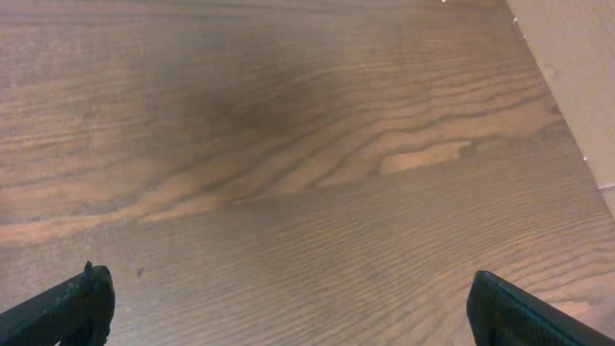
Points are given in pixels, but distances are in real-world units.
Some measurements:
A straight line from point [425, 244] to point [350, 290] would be 9 cm long.
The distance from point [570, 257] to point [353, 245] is 25 cm.
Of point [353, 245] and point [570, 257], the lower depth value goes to point [353, 245].
